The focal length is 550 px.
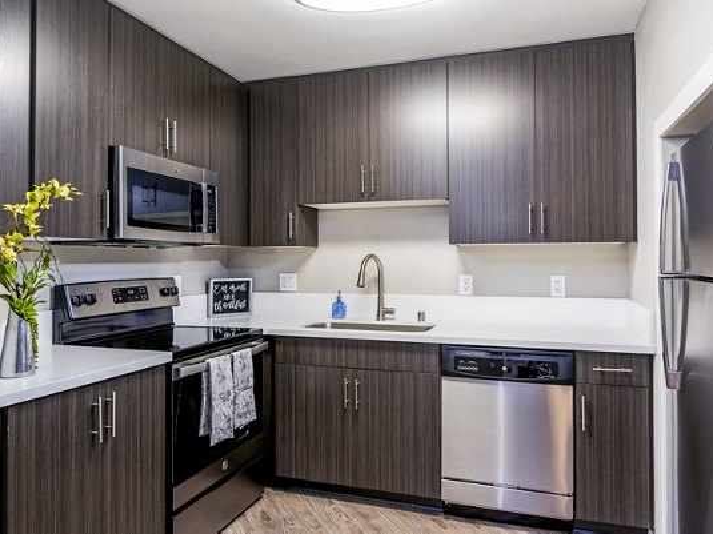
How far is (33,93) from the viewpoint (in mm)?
1900

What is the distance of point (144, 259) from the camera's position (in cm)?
288

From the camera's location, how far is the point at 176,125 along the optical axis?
8.63 ft

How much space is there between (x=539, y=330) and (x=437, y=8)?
155cm

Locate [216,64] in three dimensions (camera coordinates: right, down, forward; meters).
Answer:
(-0.76, -1.10, 2.99)

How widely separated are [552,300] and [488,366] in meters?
0.71

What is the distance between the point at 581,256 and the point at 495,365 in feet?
2.93

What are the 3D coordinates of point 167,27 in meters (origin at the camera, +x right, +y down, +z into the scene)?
(-0.86, -1.09, 2.50)

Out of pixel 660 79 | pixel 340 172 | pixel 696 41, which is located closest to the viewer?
pixel 696 41

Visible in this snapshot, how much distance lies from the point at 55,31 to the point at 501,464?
8.24 feet

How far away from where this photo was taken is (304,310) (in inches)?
135

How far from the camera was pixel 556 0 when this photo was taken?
90.1 inches

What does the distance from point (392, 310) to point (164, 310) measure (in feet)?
4.13

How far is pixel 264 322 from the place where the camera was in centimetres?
307

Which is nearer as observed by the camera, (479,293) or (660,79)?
(660,79)

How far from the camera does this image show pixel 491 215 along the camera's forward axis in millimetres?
2809

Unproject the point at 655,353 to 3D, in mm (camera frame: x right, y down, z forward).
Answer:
(1212, 352, 2240)

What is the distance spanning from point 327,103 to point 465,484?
2113mm

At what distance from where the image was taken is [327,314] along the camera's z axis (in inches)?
133

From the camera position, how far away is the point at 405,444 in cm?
264

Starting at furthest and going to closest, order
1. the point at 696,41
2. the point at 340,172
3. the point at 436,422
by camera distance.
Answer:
the point at 340,172 > the point at 436,422 > the point at 696,41

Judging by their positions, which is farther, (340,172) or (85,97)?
(340,172)

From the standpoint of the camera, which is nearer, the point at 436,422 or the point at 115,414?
the point at 115,414
